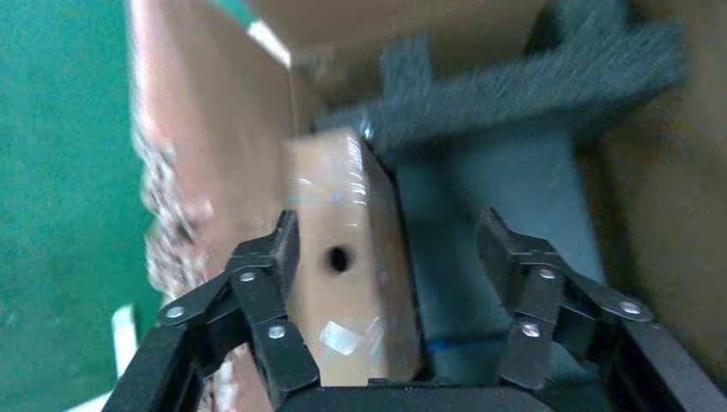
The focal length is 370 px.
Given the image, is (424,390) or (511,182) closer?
(424,390)

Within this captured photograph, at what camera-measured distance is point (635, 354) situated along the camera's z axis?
0.088m

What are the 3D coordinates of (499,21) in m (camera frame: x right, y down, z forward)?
(0.091, -0.127, 0.249)

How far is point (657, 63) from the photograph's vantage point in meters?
0.195

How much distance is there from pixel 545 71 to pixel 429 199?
0.136 metres

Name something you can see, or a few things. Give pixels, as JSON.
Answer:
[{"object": "cardboard box", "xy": [343, 258]}]

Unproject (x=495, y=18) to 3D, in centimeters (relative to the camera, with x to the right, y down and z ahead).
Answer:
(8.7, -12.7, 24.6)

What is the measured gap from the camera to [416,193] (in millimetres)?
315

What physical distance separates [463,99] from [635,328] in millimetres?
155

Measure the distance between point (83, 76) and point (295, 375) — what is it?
46.5 centimetres

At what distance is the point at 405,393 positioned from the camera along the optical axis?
0.234ft

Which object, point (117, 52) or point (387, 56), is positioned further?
point (117, 52)

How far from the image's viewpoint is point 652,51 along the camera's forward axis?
0.640ft

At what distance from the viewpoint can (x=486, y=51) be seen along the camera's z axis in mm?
279

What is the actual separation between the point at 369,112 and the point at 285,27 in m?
0.072

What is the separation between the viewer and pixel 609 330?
0.325 ft

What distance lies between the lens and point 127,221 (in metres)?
0.381

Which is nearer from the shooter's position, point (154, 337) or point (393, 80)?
point (154, 337)
